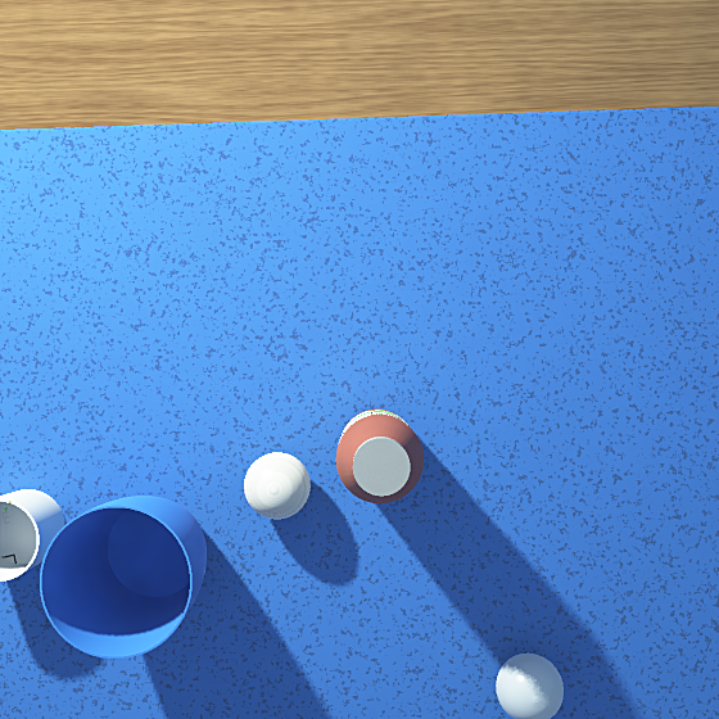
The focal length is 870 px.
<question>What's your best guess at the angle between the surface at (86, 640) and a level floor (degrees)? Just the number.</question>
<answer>89</answer>
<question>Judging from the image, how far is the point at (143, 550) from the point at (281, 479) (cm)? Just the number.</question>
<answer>11</answer>
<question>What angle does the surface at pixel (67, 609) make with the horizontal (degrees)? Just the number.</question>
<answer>88</answer>
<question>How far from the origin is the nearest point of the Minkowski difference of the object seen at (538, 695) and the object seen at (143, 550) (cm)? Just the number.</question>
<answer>20</answer>
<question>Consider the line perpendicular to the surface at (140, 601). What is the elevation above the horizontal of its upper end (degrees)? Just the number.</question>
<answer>15</answer>
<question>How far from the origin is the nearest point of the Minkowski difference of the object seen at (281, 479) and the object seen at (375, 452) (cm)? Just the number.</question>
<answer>2</answer>
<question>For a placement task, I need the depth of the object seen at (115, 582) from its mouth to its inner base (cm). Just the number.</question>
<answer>9</answer>
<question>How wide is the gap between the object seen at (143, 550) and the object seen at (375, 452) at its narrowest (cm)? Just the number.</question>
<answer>9</answer>
